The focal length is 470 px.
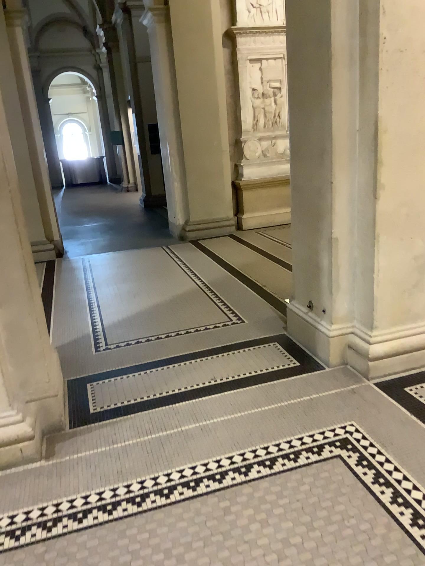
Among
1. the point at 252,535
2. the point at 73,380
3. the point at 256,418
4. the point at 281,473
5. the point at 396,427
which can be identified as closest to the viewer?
the point at 252,535

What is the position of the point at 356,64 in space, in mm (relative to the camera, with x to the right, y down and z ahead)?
(781, -1148, 2539)

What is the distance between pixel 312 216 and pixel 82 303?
2590mm

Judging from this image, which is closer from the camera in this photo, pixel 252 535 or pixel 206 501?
pixel 252 535

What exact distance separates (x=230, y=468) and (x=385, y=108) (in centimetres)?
203

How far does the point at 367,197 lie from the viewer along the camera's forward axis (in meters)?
2.76

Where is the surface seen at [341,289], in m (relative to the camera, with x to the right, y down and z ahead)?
(0.82, 0.08, 2.97)

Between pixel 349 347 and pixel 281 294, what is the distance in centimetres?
160

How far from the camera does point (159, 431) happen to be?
2529mm

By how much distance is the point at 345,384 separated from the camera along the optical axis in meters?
2.81

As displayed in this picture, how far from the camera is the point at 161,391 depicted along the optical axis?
9.61ft

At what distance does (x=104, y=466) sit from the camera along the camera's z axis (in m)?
2.28

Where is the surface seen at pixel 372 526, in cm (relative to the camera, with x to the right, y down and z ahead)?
(62, 97, 183)

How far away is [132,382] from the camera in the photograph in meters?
3.06

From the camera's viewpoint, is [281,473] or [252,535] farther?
[281,473]

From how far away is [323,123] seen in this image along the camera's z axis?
105 inches

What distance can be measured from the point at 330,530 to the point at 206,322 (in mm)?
2253

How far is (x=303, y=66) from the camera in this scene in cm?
280

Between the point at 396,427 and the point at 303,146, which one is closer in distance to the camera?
the point at 396,427

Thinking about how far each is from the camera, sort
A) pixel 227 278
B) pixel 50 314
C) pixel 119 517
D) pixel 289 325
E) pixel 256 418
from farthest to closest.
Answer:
pixel 227 278, pixel 50 314, pixel 289 325, pixel 256 418, pixel 119 517

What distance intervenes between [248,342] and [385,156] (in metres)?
1.62

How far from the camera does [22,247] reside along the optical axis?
7.82ft

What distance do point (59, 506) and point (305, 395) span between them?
1.42m
